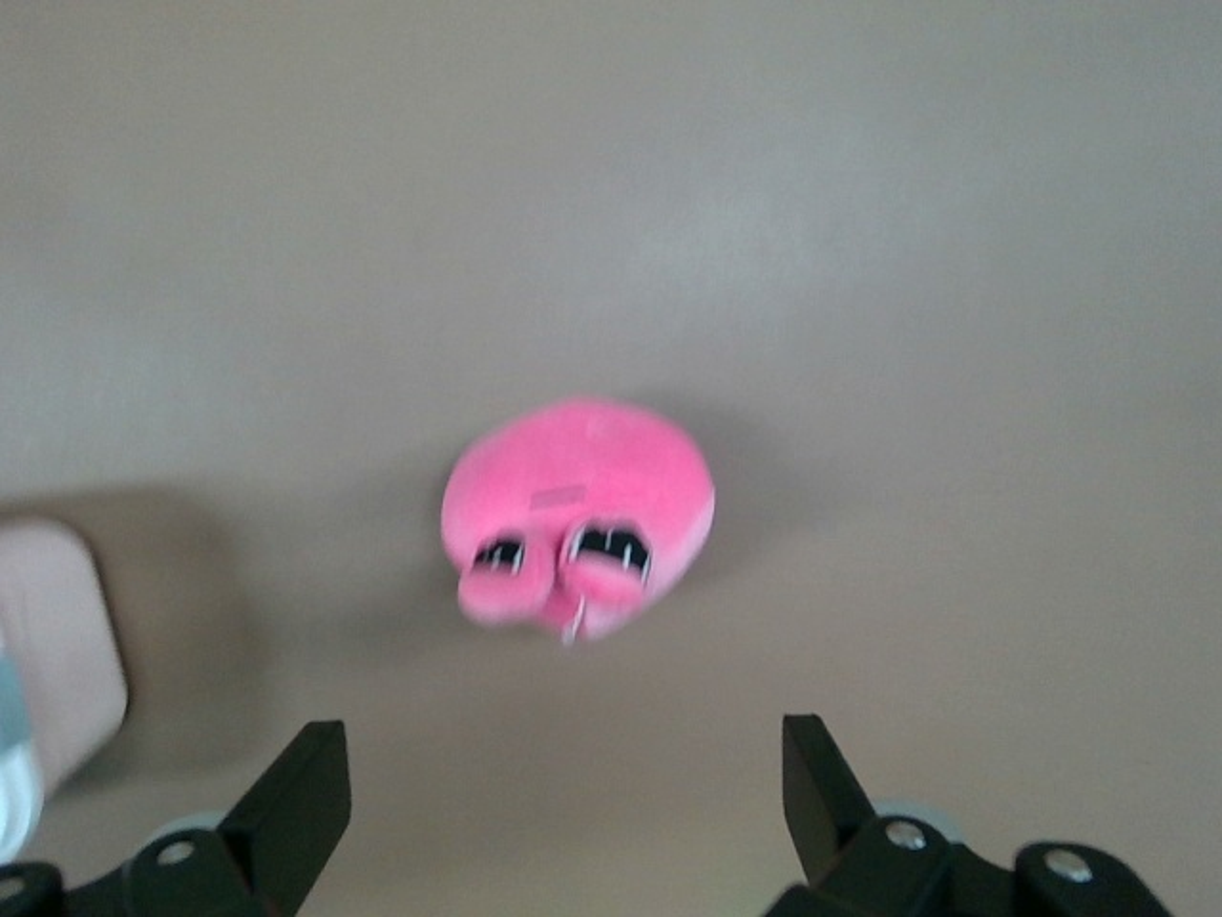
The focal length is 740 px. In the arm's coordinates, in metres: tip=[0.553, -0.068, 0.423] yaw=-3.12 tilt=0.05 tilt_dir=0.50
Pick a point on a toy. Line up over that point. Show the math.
Toy: at (577, 505)
Spot straight below the gripper: (615, 490)
Gap right in the image ≈ -0.023 m
Gap up in the image ≈ -0.008 m
Image right, in the arm's axes = (cos(yaw), sin(yaw)) = (cos(-3.12), sin(-3.12)) = (-1.000, -0.022)
Image up, in the arm's axes = (-sin(yaw), cos(yaw)) = (0.022, -1.000)
Move = gap right × image right + gap up × image up = -0.023 × (-1.000, -0.022) + (-0.008) × (0.022, -1.000) = (0.023, 0.009) m
Goal = tip + move = (0.553, -0.068) + (0.023, 0.009) = (0.576, -0.059) m
Length of the move = √(0.023² + 0.009²) = 0.025 m
Lined up before moving (within 0.02 m)? 0.025 ≥ 0.02, so no
